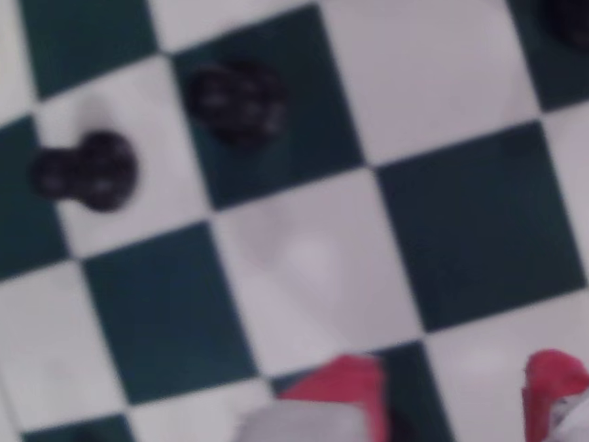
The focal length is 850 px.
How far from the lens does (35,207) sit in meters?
0.192

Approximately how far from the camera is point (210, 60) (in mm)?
179

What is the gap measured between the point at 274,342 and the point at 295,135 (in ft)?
0.147

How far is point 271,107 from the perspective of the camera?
0.170 m

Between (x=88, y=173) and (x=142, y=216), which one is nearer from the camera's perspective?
(x=88, y=173)

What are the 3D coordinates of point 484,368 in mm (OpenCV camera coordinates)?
(39, 31, 171)

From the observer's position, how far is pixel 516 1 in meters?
0.165

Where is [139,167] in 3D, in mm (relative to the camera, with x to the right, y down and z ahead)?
(-35, -12, 184)

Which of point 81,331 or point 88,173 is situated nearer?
point 88,173

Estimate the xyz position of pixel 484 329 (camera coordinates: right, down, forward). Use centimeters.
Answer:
(3.9, 2.3, 17.1)

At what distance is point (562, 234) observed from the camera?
0.545 ft

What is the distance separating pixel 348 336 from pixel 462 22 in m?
0.070

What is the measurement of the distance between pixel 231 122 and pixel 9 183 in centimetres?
6.9

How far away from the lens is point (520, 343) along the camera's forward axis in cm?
16.9

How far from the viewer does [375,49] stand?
0.172 m

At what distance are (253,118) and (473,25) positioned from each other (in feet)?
0.161

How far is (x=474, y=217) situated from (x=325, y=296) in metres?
0.036

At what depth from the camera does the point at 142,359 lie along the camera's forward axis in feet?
0.618

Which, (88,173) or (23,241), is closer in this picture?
(88,173)

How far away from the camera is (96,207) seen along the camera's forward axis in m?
0.175
